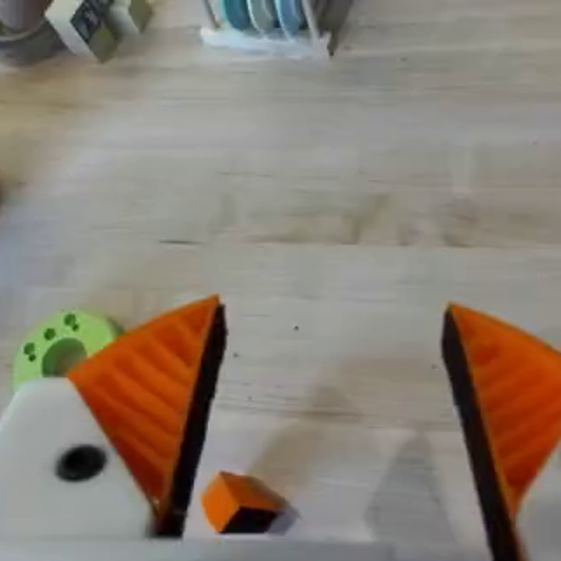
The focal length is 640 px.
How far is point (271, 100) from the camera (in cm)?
56.0
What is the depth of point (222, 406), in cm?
46.8
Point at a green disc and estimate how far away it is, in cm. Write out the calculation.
Pixel: (77, 332)
Edges: (12, 377), (99, 316)
Size in pixels = sqrt((99 - 12)**2 + (377 - 316)**2) = 106 px
Physical size ~ 8.7 cm
Distance from the camera = focal length * physical size / size in pixels = 640 * 8.7 / 106 = 52.5 cm
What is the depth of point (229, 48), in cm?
59.1
